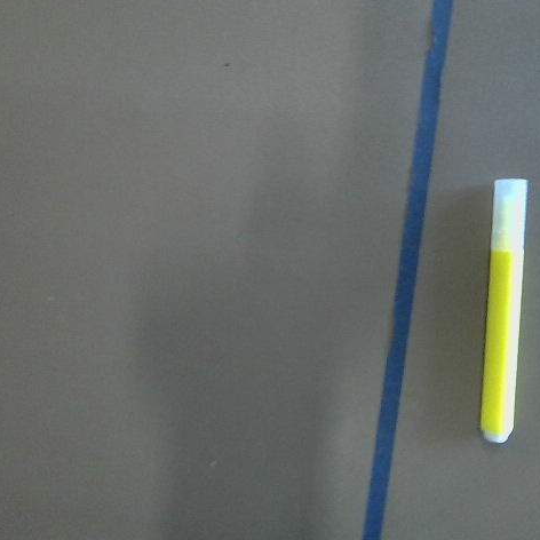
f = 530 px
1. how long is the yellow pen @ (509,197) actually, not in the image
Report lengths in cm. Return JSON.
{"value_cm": 13.5}
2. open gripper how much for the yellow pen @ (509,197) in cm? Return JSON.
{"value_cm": 1.6}
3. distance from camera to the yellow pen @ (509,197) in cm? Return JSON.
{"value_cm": 26.3}
